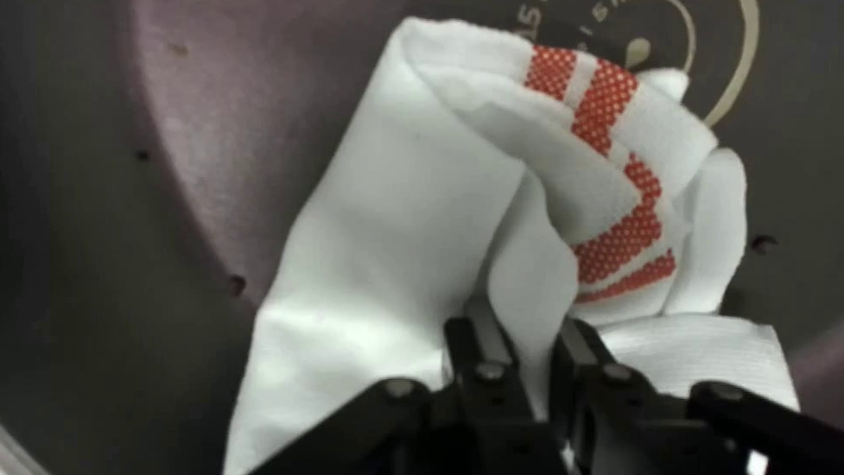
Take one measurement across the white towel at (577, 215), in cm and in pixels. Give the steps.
Actual size ≈ 12.2 cm
Endpoints: (283, 258), (743, 191)
Size in the image = √((743 − 283)² + (258 − 191)²) = 465 px
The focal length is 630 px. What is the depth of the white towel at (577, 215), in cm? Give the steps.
Distance = focal length × actual size ÷ size in the image = 630 × 12.2 ÷ 465 = 16.5 cm
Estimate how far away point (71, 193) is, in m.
0.150
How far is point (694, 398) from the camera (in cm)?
12.3
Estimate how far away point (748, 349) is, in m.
0.166
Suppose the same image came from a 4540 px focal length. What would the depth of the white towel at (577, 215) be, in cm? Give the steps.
Distance = focal length × actual size ÷ size in the image = 4540 × 12.2 ÷ 465 = 119.1 cm
